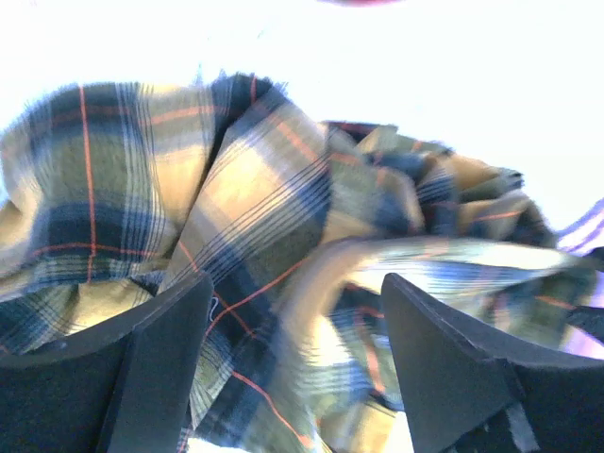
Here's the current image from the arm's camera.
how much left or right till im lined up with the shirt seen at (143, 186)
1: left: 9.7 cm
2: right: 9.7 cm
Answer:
1
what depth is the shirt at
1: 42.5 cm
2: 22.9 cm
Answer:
2
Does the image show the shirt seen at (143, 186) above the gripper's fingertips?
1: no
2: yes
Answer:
2
